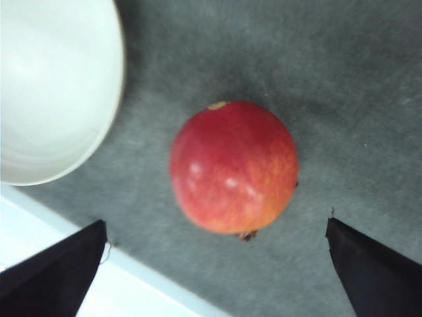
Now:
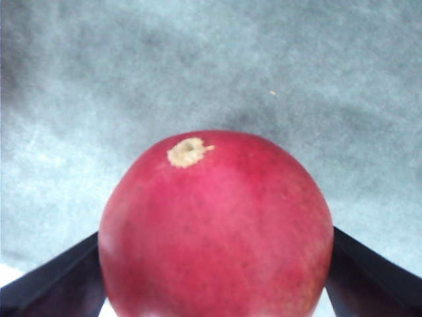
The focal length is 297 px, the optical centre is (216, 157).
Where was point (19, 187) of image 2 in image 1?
[112, 164]
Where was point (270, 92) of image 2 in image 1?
[265, 94]
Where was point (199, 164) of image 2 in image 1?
[223, 107]
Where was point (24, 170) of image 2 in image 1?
[118, 151]
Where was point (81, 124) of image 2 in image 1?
[157, 119]
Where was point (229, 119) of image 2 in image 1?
hidden
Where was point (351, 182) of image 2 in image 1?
[319, 151]
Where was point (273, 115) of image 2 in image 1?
[268, 108]
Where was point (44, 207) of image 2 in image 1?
[124, 179]
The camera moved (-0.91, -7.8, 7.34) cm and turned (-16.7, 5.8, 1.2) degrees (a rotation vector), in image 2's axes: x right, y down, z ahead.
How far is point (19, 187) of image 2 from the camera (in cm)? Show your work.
In image 1: (112, 164)
Lens distortion: small
Corrected for the turn = (112, 164) rotated by (16.7, -5.8, -1.2) degrees = (71, 77)
Parallax in y = 77 - 187 = -110 px
Pixels from centre = 77 - 157 = -80 px
Depth = (focal length * move down - pixels from centre * move ahead) / parallax = (297 * (-7.8) - (-80) * 7.34) / (-110) = (-2316.6 - (-587.2)) / (-110) = -1729.4 / (-110) = 15.7 cm
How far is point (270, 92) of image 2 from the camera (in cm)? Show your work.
In image 1: (265, 94)
Lens distortion: small
Corrected for the turn = (265, 94) rotated by (16.7, -5.8, -1.2) degrees = (236, -5)
Parallax in y = -5 - 92 = -97 px
Pixels from centre = -5 - 157 = -162 px
Depth = (focal length * move down - pixels from centre * move ahead) / parallax = (297 * (-7.8) - (-162) * 7.34) / (-97) = (-2316.6 - (-1189.08)) / (-97) = -1127.52 / (-97) = 11.6 cm
